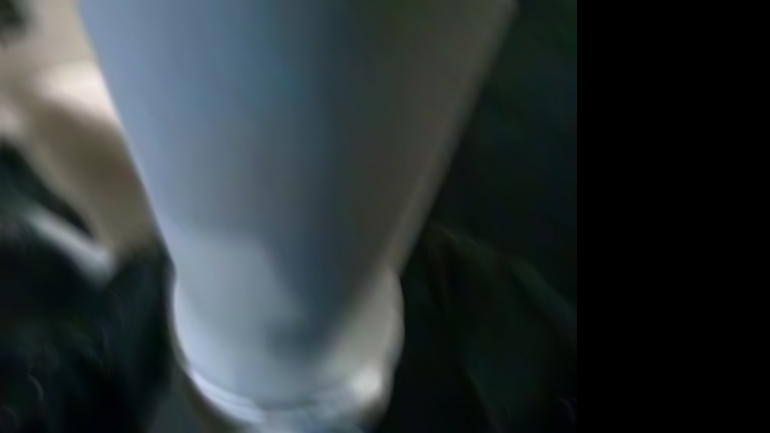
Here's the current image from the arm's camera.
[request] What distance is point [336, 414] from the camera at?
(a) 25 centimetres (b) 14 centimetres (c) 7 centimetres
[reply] (c) 7 centimetres
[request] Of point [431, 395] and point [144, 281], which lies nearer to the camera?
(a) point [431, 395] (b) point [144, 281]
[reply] (b) point [144, 281]
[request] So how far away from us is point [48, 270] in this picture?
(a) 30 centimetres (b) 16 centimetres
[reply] (b) 16 centimetres
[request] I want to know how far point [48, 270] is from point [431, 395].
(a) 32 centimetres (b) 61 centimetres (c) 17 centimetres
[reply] (c) 17 centimetres
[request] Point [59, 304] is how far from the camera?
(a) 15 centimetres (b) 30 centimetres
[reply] (a) 15 centimetres
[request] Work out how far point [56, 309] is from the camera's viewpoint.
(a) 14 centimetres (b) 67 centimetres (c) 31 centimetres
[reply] (a) 14 centimetres
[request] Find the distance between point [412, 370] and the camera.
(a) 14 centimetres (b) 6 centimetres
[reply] (a) 14 centimetres
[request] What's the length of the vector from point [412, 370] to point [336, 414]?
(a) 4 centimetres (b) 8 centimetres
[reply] (b) 8 centimetres
